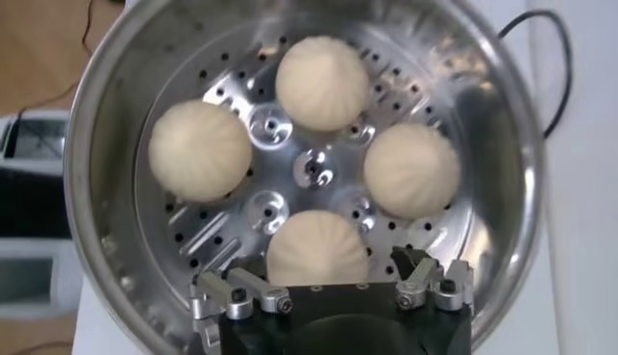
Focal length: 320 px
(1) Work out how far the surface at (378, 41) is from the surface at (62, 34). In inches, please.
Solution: Roughly 54.4 inches
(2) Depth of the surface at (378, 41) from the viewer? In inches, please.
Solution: Roughly 11.5 inches
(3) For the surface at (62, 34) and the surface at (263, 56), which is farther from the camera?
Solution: The surface at (62, 34)
